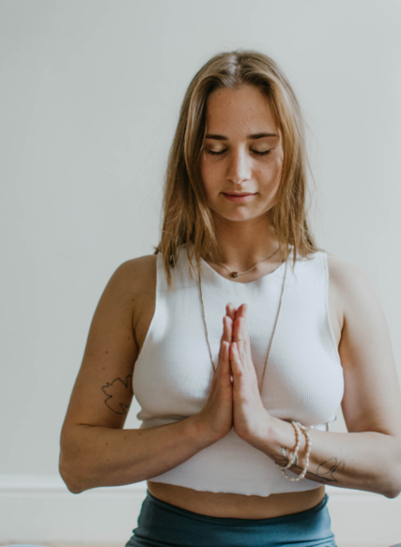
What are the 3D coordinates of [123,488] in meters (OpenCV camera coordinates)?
(-0.24, 0.67, 2.45)

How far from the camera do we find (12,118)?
2444 millimetres

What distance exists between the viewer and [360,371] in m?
1.47

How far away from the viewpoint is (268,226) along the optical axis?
1568 mm

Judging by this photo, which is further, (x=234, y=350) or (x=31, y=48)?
(x=31, y=48)

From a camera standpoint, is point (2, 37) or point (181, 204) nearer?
point (181, 204)

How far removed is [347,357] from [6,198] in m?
1.37

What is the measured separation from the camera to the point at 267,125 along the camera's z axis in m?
1.44

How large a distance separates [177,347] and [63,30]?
55.3 inches

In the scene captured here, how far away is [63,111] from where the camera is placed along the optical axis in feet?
8.00

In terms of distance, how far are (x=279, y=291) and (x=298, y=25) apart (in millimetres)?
1231

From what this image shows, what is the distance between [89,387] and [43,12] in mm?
1424

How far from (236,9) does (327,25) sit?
28 centimetres

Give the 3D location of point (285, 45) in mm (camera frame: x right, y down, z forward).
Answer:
(263, -703, 2396)

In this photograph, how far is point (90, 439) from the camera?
4.61 ft

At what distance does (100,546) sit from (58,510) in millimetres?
171

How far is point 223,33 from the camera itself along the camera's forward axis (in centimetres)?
241

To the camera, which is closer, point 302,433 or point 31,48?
point 302,433

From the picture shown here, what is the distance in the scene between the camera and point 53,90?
244cm

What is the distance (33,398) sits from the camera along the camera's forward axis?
8.09 feet

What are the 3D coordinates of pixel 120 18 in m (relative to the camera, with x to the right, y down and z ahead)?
(-0.24, -0.79, 2.42)
